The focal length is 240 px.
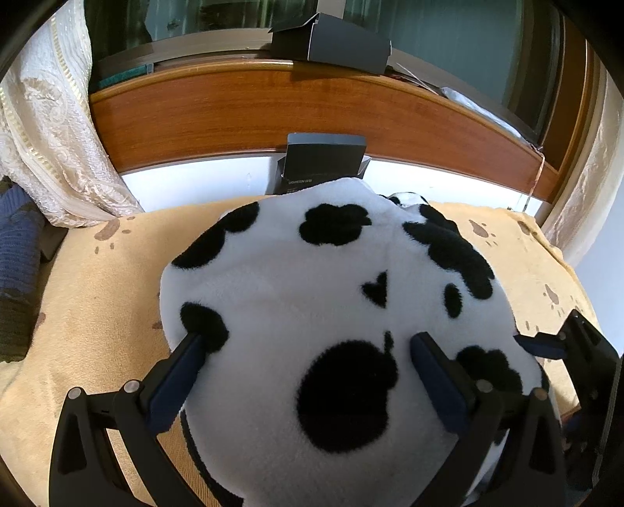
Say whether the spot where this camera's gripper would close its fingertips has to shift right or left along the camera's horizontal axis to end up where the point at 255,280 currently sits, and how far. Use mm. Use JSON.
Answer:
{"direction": "left", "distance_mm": 27}

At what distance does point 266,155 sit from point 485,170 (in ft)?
1.300

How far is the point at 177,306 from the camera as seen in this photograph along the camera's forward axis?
11.3 cm

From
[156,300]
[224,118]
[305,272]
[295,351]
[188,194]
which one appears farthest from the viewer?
[188,194]

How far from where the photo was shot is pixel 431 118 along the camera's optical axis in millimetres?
249

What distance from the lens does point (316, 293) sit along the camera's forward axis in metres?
0.121

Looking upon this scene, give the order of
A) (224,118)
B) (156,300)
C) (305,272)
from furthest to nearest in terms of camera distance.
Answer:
(224,118), (156,300), (305,272)

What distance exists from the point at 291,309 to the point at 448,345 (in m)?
0.085

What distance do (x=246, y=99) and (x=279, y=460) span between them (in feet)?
0.939

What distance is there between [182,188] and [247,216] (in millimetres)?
177

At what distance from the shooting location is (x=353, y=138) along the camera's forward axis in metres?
0.246

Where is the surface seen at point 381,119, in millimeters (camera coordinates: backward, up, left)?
(-245, 179, -91)

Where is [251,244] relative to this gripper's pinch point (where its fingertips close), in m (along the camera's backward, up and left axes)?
(-0.006, 0.046, 0.033)

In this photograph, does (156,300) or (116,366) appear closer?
(116,366)

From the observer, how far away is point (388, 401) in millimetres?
88

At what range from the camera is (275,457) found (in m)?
0.071

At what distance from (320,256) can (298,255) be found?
1.3 cm

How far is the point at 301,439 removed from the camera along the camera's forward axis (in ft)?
0.250

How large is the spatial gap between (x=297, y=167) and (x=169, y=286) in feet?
0.624

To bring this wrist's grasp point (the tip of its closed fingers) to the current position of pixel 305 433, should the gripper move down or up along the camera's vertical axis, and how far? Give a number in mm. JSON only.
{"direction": "down", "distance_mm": 33}

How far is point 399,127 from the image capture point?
25.7 cm

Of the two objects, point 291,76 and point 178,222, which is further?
point 178,222

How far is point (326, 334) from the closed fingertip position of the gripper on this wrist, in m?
0.025

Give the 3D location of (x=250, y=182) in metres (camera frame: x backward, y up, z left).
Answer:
(-0.282, 0.104, 0.071)

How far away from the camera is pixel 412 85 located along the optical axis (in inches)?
8.53

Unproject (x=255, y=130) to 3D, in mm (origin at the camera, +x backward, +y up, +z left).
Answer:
(-231, 149, 58)
